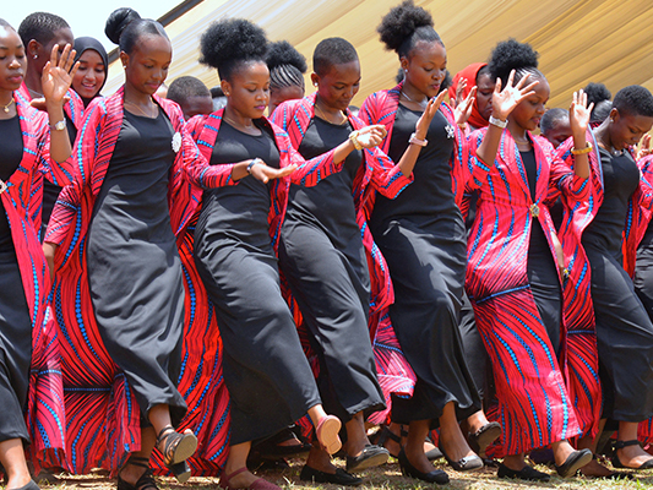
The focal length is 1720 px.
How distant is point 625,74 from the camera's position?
20.2 meters

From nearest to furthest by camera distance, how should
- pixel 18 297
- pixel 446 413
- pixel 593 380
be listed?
pixel 18 297 < pixel 446 413 < pixel 593 380

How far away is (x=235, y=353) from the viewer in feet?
28.3

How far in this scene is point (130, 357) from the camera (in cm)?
797

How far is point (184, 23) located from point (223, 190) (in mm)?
13116

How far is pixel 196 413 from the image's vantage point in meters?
9.08

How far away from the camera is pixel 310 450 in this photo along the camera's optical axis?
9.42 meters

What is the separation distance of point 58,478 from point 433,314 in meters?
2.25

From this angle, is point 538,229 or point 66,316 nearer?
point 66,316

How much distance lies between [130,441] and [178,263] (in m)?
1.09

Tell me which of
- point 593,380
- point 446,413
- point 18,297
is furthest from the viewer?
point 593,380

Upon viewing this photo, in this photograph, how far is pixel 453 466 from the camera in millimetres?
9275

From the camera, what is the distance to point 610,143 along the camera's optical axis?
12.2 metres

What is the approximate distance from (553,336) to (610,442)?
1926 mm

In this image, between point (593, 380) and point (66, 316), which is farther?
point (593, 380)

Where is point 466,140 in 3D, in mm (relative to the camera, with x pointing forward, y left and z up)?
(10682, -867, 650)

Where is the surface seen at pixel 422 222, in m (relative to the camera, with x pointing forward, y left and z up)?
(10.16, -0.56, 0.13)

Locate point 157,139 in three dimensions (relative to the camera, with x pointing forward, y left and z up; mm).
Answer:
(8670, 852, 534)

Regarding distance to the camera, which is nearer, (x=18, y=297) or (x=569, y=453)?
(x=18, y=297)

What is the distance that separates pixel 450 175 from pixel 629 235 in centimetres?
277

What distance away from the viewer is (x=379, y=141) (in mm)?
9071

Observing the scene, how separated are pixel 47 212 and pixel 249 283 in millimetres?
1553

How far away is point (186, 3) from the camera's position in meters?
22.0
